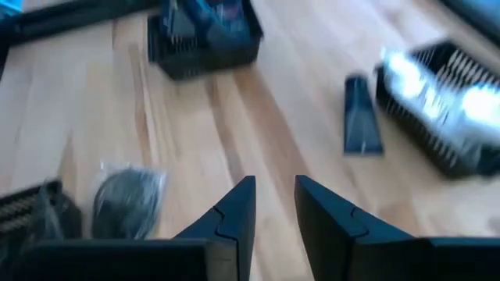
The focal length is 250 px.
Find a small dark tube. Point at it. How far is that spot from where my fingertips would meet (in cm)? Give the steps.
Where the fingertips would meet: at (279, 183), depth: about 10.9 cm
Small dark tube: at (362, 117), depth: about 29.6 cm
Ahead = object depth - fingertip depth = 29.6 - 10.9 = 18.7 cm
Right of the fingertips: about 11.6 cm
Down from the fingertips: about -4.5 cm
Straight-line distance = sqrt(ahead^2 + right^2 + down^2) = sqrt(18.7^2 + 11.6^2 + (-4.5)^2) = 22.5 cm
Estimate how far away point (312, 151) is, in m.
0.298
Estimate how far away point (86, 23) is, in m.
0.459
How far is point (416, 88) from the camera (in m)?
0.241
